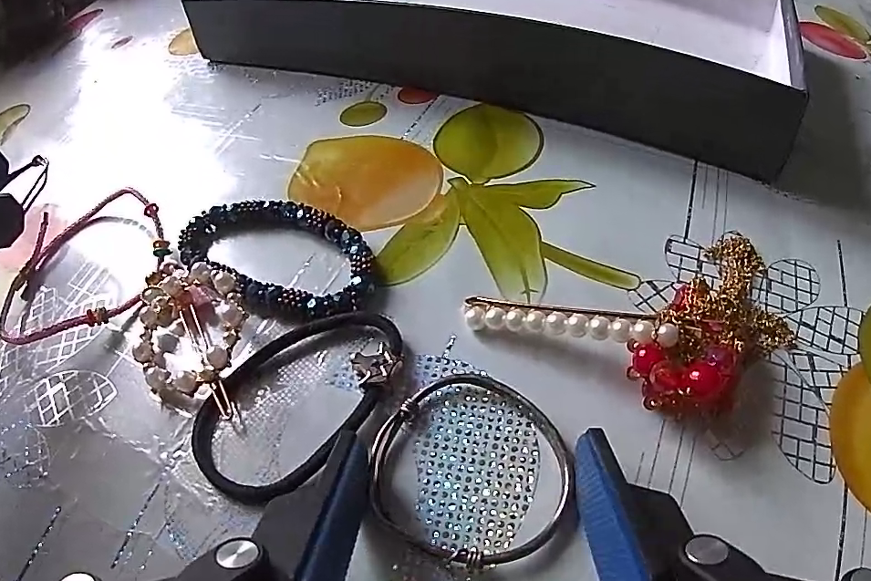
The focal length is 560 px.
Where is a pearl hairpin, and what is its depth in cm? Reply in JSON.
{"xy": [556, 318], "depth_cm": 14.0}
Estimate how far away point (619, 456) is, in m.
0.127
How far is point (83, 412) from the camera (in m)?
0.136
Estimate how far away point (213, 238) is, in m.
0.177
